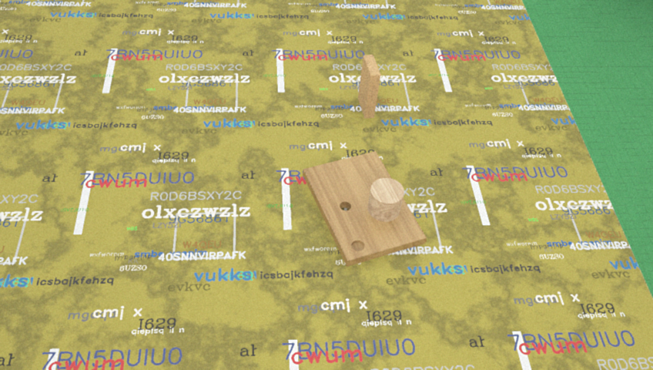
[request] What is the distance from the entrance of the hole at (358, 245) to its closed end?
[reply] 3 millimeters
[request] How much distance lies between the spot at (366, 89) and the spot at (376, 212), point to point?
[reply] 132 millimeters
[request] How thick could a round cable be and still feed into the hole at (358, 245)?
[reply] 11 millimeters
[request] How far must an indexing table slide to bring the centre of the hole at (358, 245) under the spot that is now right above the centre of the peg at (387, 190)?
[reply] 45 millimeters
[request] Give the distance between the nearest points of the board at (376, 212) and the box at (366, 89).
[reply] 49 millimeters
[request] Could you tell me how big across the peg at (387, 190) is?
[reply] 27 millimeters
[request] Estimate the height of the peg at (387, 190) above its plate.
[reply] 23 millimeters
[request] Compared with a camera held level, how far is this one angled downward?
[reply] 49 degrees
